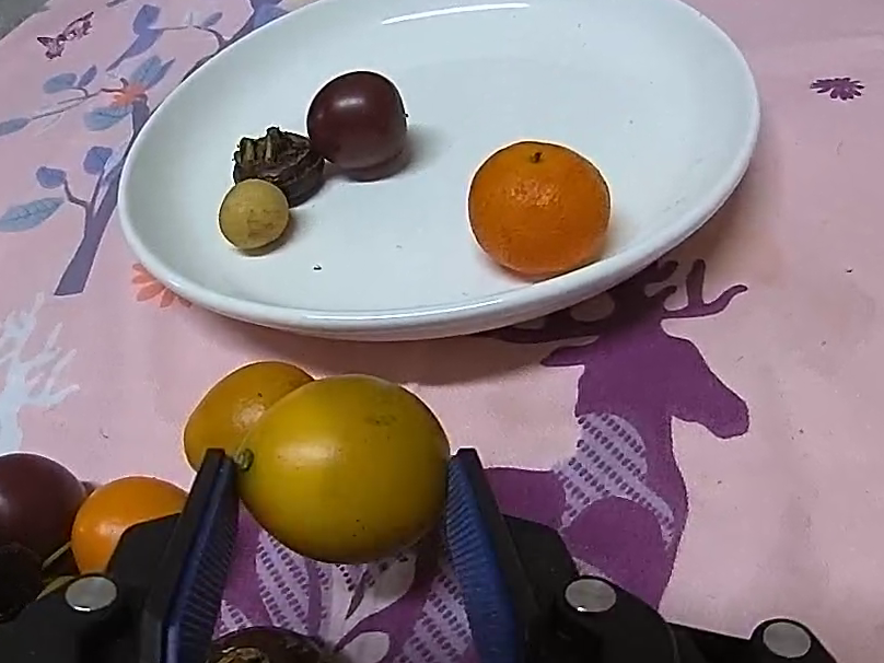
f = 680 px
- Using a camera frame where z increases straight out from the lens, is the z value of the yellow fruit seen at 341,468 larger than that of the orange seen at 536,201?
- no
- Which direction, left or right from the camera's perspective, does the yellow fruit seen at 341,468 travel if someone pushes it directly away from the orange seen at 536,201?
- left
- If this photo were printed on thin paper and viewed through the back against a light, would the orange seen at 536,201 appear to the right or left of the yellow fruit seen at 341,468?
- left
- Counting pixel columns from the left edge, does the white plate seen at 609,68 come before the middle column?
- no
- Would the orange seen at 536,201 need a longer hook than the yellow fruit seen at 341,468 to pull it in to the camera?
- yes
